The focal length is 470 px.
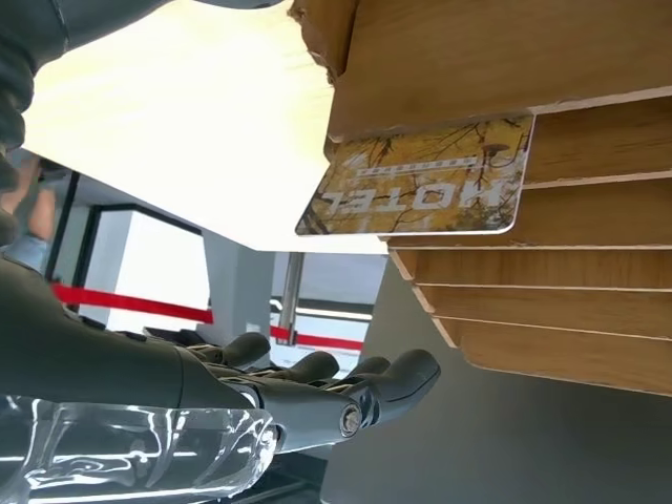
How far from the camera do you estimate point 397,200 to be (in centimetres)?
11.6

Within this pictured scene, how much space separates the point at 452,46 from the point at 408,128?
0.026 m

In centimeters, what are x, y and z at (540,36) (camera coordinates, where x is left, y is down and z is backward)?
(-5.2, -5.5, -11.9)

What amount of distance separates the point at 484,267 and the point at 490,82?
0.083 meters

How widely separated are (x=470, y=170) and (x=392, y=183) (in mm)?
20

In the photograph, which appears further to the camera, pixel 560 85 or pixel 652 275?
pixel 652 275

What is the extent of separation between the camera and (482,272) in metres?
0.185

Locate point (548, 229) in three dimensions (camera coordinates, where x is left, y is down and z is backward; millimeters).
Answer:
(-69, -7, -152)

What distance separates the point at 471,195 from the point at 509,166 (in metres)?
0.011

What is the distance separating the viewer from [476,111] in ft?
0.400

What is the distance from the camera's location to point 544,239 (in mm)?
152

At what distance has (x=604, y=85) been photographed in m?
0.107

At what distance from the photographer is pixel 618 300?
0.584 feet

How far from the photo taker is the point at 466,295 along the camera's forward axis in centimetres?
21.0

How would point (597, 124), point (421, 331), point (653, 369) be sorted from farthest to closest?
point (421, 331)
point (653, 369)
point (597, 124)

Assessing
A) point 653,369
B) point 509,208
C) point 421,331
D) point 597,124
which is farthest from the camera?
point 421,331

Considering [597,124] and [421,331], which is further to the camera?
[421,331]

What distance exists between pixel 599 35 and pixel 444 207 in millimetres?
56

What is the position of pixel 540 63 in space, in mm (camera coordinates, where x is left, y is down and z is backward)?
(-51, -47, -116)

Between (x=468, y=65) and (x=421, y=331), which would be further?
(x=421, y=331)

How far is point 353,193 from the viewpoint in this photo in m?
0.126

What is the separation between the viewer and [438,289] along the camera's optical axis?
0.214 meters

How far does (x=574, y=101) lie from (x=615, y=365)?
0.439ft
